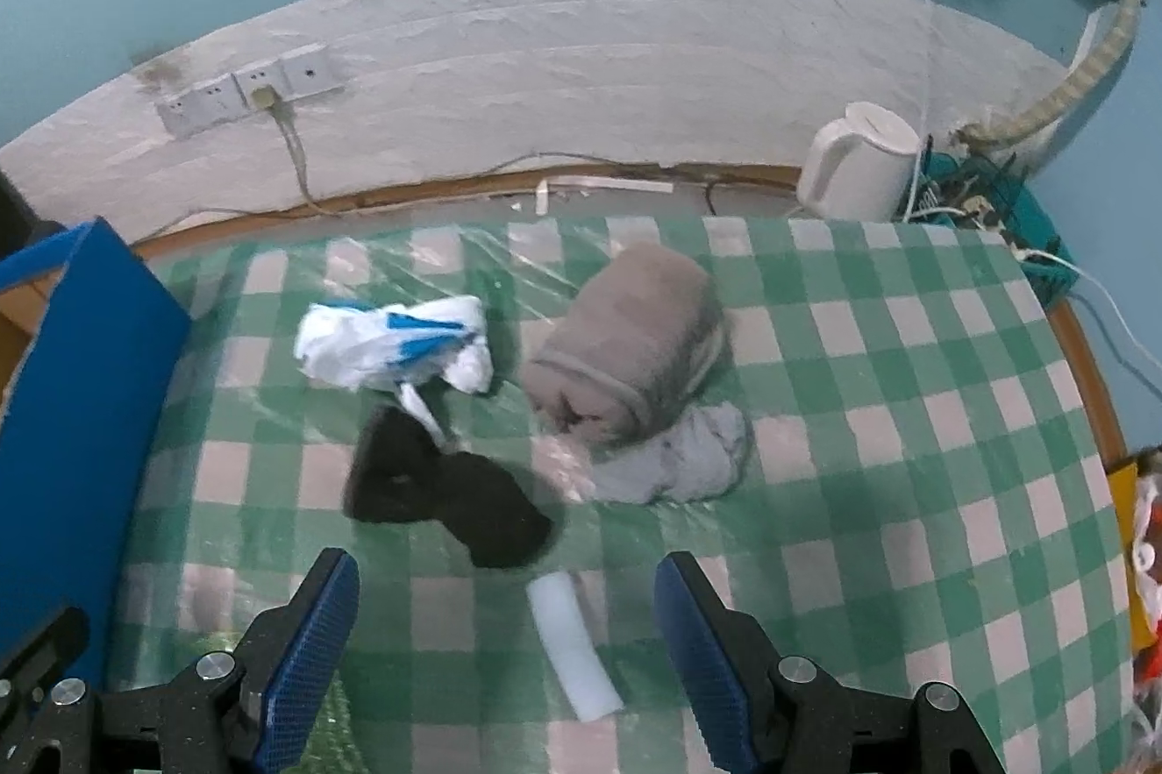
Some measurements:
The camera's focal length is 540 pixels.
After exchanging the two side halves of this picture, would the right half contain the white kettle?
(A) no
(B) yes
(A) no
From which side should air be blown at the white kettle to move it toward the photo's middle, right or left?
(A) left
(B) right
(B) right
